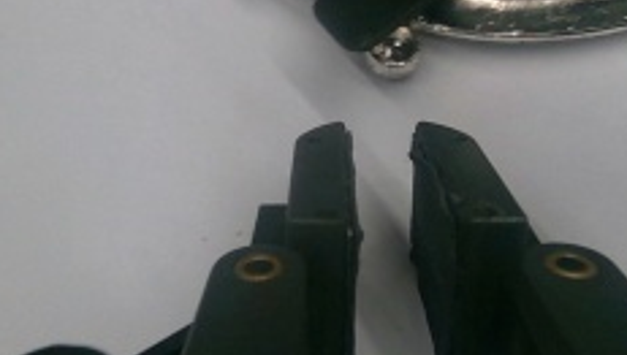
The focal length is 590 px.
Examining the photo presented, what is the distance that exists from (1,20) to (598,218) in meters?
0.152

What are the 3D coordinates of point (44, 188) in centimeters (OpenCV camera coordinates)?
(-6.0, 0.2, 13.3)

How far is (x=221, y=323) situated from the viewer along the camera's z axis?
0.062 m

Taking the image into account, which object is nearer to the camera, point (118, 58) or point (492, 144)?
point (492, 144)

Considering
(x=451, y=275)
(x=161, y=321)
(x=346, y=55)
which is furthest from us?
(x=346, y=55)

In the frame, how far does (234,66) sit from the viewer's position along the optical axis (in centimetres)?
14.1

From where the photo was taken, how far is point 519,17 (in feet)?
0.440

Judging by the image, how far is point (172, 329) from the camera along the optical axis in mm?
115

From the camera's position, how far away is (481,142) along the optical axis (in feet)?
0.413

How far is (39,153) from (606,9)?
13.5 cm

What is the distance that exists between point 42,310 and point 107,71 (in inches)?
2.25

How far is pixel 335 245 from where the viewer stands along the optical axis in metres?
0.075

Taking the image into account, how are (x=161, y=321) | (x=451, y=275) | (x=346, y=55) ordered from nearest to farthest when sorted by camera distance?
(x=451, y=275) < (x=161, y=321) < (x=346, y=55)

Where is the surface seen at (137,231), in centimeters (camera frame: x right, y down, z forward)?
(-3.7, 1.1, 12.7)

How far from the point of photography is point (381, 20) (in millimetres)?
128

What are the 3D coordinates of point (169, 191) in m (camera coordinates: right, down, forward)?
(-0.031, 0.003, 0.129)

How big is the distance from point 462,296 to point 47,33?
0.128 m

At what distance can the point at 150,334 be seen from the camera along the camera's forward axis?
0.113m

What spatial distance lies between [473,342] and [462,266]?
0.010m

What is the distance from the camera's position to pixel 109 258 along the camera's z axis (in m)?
0.125

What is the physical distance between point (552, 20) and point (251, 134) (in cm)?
7.4

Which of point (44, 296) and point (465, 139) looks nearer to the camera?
point (465, 139)

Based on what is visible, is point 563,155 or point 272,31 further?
point 272,31
